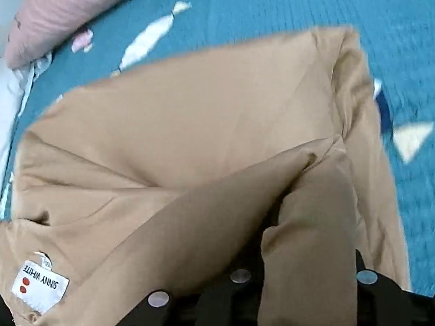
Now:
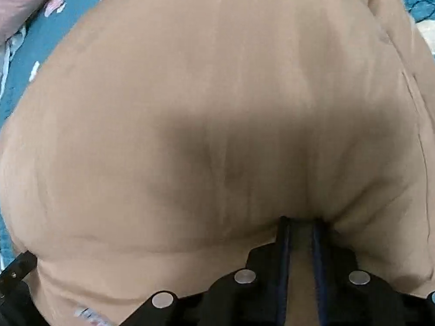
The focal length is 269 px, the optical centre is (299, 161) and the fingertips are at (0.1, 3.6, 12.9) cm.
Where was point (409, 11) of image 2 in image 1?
[389, 120]
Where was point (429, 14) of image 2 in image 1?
[409, 119]
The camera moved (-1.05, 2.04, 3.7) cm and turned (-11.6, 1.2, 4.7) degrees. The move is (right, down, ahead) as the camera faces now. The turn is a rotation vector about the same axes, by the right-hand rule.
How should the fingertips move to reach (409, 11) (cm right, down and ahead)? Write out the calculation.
Match in image 1: (389, 120)
Lens distortion: too large to triangulate
Depth ≈ 14.3 cm
Right of the camera ≈ 7.1 cm
Down from the camera ≈ -9.7 cm
From the fingertips = (right, down, depth) − fingertips = (7.1, -9.7, 14.3) − (0.1, 3.6, 12.9) = (7.0, -13.3, 1.4) cm
Between the fingers? no
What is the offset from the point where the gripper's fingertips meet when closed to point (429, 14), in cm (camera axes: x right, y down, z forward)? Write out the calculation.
Match in image 1: (409, 119)
Lens distortion: too large to triangulate
Depth ≈ 13.8 cm
Right of the camera ≈ 8.3 cm
Down from the camera ≈ -9.3 cm
From the fingertips = (right, down, depth) − fingertips = (8.3, -9.3, 13.8) − (0.1, 3.6, 12.9) = (8.2, -12.9, 0.9) cm
Between the fingers? no
